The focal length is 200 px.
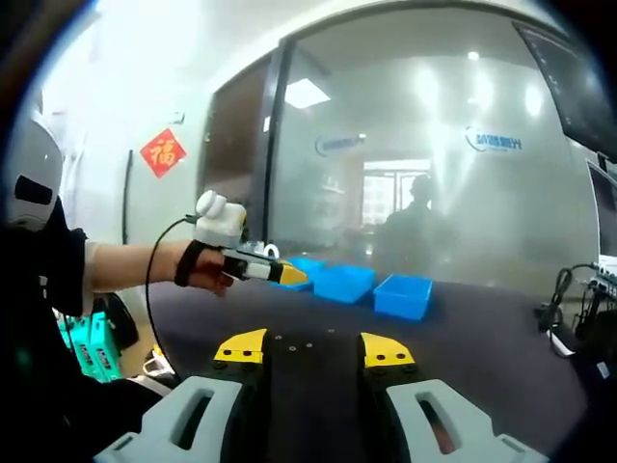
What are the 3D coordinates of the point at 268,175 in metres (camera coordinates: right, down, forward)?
(-0.265, -0.337, 1.028)

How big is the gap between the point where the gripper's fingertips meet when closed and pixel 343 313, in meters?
0.302

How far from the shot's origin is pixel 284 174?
0.995m

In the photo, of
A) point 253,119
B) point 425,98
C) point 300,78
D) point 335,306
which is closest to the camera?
point 335,306

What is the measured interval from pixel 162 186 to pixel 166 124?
558mm

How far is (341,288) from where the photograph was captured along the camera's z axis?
0.464 m

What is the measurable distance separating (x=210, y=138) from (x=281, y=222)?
4.152ft

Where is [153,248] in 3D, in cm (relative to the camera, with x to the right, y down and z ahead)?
(-23.8, 1.4, 22.6)

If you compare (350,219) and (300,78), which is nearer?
(350,219)

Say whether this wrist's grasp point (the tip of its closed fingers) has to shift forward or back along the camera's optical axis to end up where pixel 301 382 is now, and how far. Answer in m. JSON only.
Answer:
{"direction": "forward", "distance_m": 0.072}

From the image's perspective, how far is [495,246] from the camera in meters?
0.507

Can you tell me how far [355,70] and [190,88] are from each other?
1.603m

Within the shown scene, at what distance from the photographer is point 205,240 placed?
24.7cm

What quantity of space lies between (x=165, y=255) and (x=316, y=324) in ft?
0.926

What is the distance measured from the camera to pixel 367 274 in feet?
1.894

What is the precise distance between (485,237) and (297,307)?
0.641 meters

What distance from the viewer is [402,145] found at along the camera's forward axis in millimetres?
669

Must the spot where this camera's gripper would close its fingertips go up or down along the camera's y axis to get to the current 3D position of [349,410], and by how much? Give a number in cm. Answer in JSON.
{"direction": "down", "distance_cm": 12.2}

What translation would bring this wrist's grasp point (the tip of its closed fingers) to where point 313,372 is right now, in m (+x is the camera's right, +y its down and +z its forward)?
(-0.017, 0.115, 0.093)

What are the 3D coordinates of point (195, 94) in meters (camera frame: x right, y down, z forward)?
(-1.165, -1.366, 1.305)

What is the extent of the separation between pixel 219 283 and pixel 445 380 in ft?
1.134

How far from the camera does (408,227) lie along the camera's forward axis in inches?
27.07

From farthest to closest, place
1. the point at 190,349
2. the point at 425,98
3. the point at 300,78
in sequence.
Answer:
1. the point at 300,78
2. the point at 425,98
3. the point at 190,349

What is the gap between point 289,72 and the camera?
945mm

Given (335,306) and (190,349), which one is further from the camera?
(335,306)

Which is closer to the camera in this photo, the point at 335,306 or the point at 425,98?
the point at 335,306

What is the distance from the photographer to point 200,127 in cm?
144.7
